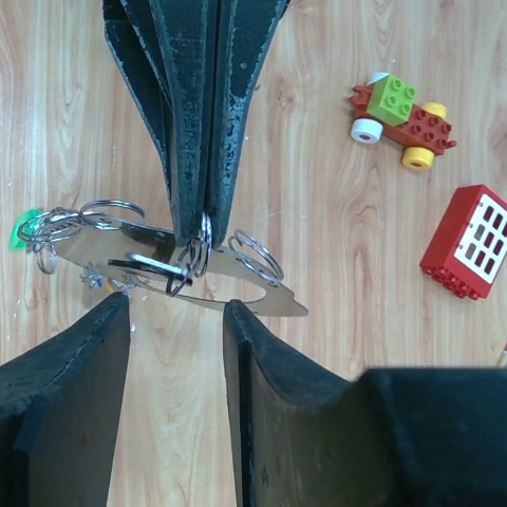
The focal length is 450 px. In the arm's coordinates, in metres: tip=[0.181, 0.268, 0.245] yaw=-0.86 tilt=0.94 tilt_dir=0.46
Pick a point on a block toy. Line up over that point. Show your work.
Block toy: at (479, 226)
Going straight down, the gripper lands at: (99, 279)
Error right in the image ~ 0.365 m
Error up in the image ~ 0.045 m
Image right, in the arm's axes = (cos(yaw), sin(yaw)) = (cos(-0.86), sin(-0.86)) = (0.652, -0.758)
Image up, in the arm's axes = (-sin(yaw), cos(yaw)) = (0.758, 0.652)
Move = error right * image right + error up * image up = 0.365 * (0.652, -0.758) + 0.045 * (0.758, 0.652) = (0.272, -0.247) m
Goal = tip + move = (0.181, 0.268) + (0.272, -0.247) = (0.453, 0.021) m
Length of the move = sqrt(0.272**2 + (-0.247)**2) = 0.367 m
Already lined up (within 0.02 m)? 0.367 >= 0.02, so no
